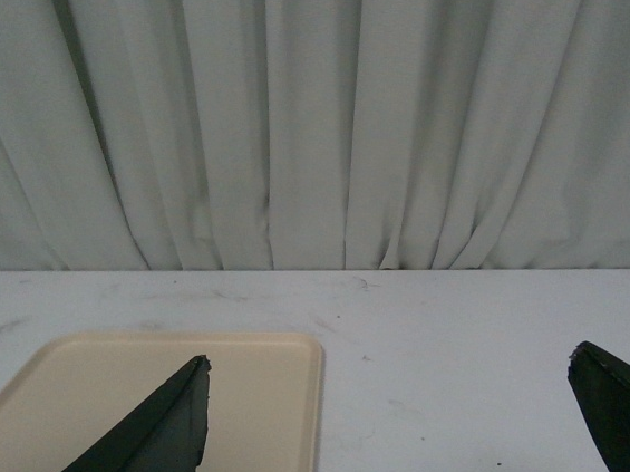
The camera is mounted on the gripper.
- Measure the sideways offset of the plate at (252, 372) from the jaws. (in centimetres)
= left by 9.5
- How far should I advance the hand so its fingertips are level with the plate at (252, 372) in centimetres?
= 26.0
